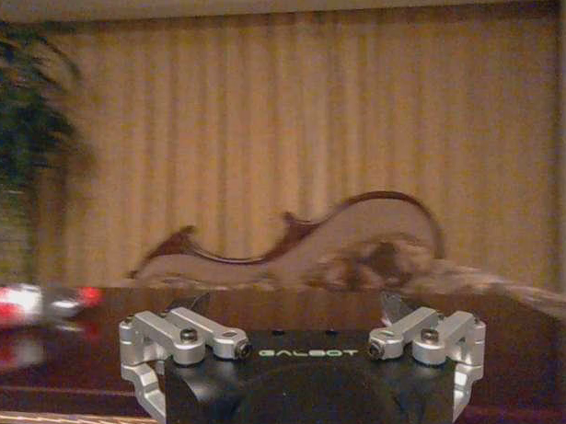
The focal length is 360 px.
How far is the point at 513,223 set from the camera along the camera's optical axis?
7.847 feet

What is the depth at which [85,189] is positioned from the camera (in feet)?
8.369

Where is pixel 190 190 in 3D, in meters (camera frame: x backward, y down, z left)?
(-2.520, -0.148, 0.652)

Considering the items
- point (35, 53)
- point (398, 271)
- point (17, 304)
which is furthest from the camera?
point (35, 53)

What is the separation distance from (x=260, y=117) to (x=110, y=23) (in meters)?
1.282

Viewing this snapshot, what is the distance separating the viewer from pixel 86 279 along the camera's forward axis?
2553mm

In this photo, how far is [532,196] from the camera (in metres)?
2.386

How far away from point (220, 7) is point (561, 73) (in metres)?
2.272

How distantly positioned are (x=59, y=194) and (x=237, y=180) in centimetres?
130.2

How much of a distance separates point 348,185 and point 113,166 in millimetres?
1658

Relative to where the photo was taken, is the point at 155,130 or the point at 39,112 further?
the point at 155,130

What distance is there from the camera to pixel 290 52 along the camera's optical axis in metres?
2.467

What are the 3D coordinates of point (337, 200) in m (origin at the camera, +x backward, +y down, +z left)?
(-2.424, -0.073, -0.364)

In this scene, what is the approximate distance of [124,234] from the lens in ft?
8.392

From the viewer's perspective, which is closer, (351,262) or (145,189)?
(351,262)

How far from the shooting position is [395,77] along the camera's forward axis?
2.445 meters

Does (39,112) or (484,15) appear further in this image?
(484,15)

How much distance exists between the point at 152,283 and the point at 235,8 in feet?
6.075

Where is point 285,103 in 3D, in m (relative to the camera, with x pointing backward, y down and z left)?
(-2.467, -0.742, -0.019)

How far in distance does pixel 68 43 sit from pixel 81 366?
2.875 m

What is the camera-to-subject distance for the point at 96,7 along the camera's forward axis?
2339 mm

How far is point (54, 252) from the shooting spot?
2.560m

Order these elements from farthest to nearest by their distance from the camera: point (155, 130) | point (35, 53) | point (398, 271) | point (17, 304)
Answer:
point (155, 130)
point (35, 53)
point (398, 271)
point (17, 304)
